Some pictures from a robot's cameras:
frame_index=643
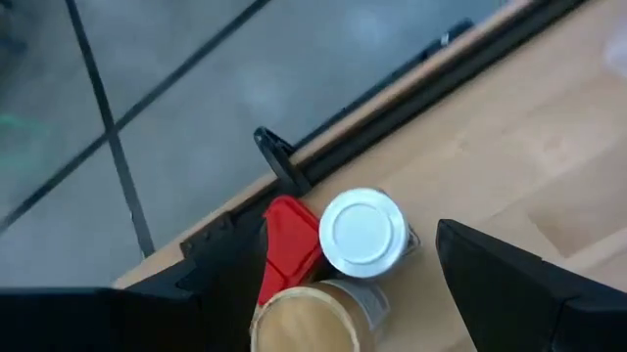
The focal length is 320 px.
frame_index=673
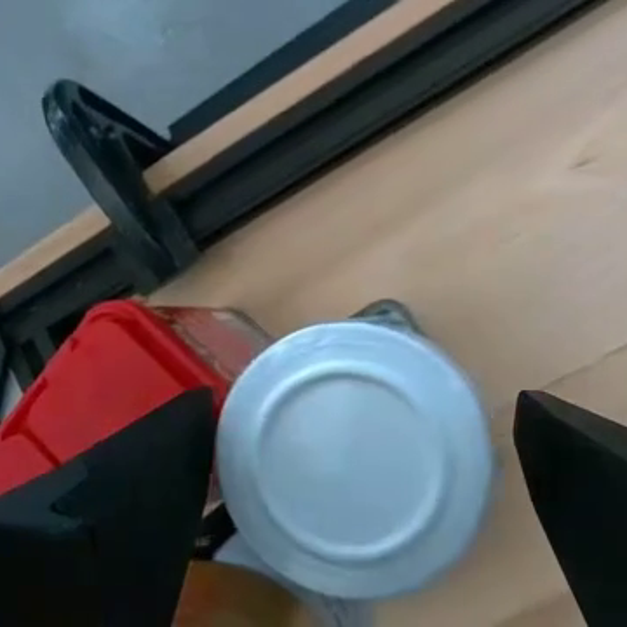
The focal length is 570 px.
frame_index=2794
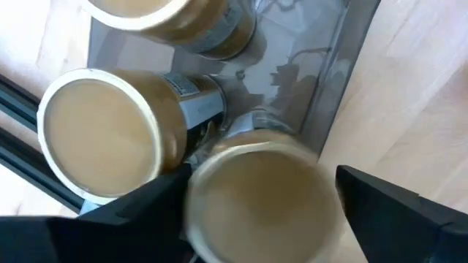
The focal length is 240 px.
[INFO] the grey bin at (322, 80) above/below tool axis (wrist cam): 1.2 inches up
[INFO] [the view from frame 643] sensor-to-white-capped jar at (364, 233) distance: 6.2 inches
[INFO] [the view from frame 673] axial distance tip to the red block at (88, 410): 0.6 inches
